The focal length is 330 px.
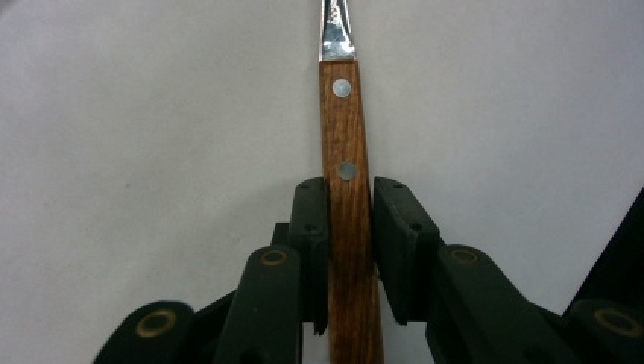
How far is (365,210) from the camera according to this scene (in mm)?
89

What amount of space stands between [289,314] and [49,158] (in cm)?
10.8

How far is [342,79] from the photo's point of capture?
0.094m

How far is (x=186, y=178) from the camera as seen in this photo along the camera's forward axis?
0.111 m

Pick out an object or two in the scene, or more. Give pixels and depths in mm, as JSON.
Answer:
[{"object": "wooden fork handle", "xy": [348, 228], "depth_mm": 88}]

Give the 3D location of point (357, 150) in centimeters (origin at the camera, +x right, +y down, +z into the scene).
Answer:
(1.0, -0.9, 9.1)

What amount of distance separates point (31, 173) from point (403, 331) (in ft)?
0.437

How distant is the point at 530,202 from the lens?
115 mm

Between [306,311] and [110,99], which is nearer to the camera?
[306,311]

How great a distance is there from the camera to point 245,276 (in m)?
0.061

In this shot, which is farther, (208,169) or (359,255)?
(208,169)

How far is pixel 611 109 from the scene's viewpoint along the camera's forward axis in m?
0.120

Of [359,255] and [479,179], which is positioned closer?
[359,255]

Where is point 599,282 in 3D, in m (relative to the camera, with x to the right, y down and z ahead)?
(0.096, 0.035, 0.113)

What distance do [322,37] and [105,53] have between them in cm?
7.6

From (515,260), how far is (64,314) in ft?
0.494

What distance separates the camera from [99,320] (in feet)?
0.345

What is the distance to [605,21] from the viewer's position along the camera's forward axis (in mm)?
124
